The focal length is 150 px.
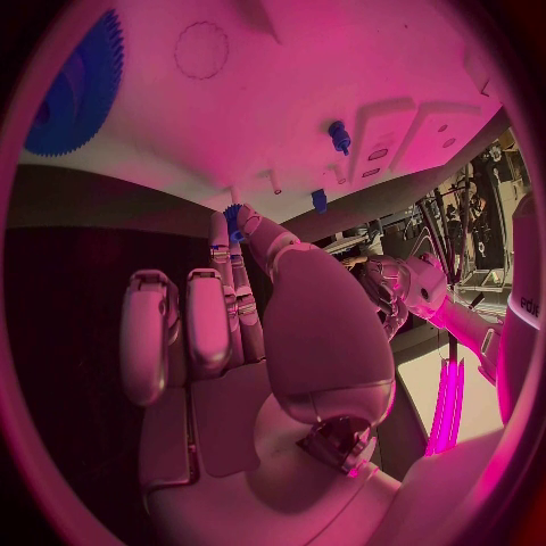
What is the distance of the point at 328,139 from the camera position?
10.9 cm

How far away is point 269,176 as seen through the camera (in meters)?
0.146

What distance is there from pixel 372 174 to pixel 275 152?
14.5 centimetres

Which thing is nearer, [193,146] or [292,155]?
[193,146]

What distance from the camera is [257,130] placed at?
0.088m

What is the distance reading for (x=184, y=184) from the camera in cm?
11.4

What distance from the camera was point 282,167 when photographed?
0.137 meters

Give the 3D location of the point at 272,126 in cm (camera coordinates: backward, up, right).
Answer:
(-8.8, 8.2, 0.3)

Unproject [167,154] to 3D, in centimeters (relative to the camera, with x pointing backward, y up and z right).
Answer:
(-7.8, 6.4, -6.8)

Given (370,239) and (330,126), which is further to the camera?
(370,239)

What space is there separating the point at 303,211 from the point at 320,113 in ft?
0.593

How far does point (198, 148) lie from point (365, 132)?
133 millimetres

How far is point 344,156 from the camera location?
13.4 centimetres

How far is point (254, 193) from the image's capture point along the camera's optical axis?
0.555 ft

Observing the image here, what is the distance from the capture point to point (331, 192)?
0.217 m

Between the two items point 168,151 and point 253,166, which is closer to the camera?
point 168,151
